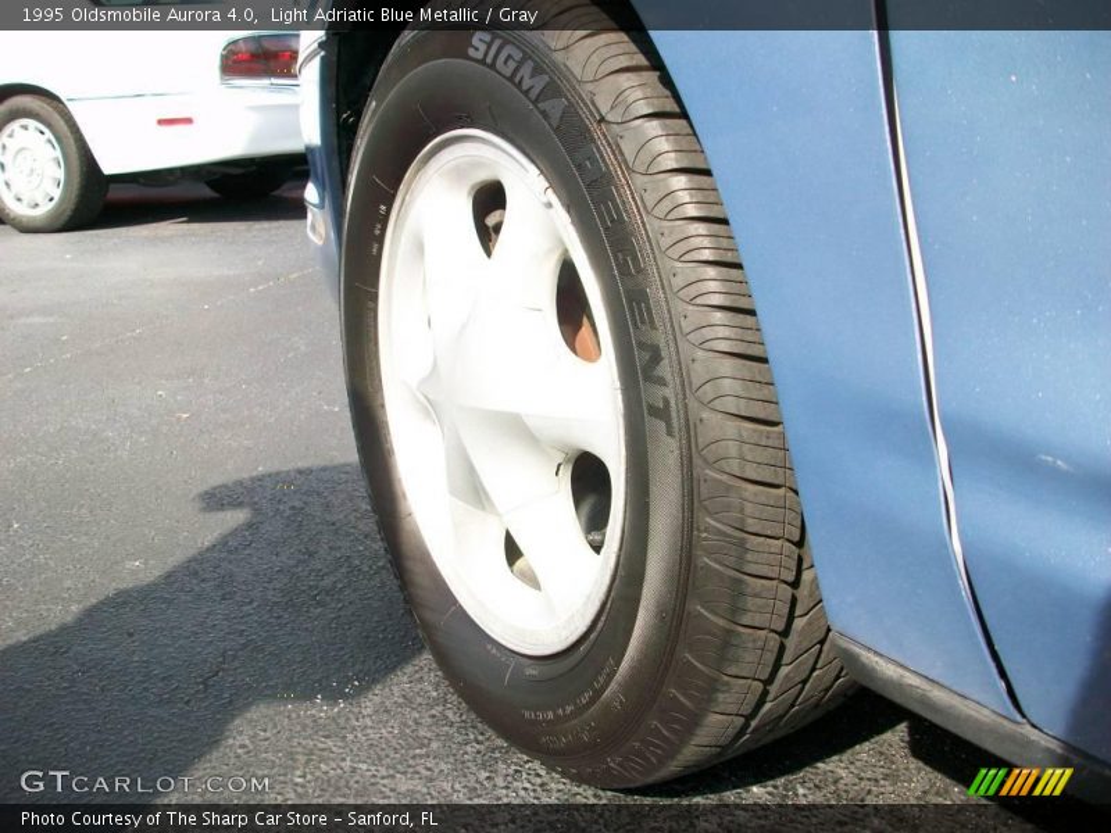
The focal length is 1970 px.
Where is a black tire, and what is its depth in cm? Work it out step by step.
Location: (686, 424)
Edge pixels: (520, 35), (697, 768)
Size in pixels = sqrt((697 - 520)^2 + (768 - 35)^2) = 754 px
True size ≈ 61.4 cm
Distance = focal length * true size / size in pixels = 1970 * 61.4 / 754 = 160.4 cm
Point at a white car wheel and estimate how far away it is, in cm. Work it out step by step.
Location: (500, 393)
Edge pixels: (458, 131), (546, 651)
Size in pixels = sqrt((546 - 458)^2 + (651 - 131)^2) = 527 px
True size ≈ 50.2 cm
Distance = focal length * true size / size in pixels = 1970 * 50.2 / 527 = 187.7 cm
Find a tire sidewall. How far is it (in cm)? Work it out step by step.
Location: (646, 358)
Edge pixels: (468, 36), (596, 764)
Size in pixels = sqrt((596 - 468)^2 + (764 - 36)^2) = 739 px
True size ≈ 64.3 cm
Distance = focal length * true size / size in pixels = 1970 * 64.3 / 739 = 171.4 cm
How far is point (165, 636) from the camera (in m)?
2.23
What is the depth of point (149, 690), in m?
2.10
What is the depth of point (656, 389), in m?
1.58
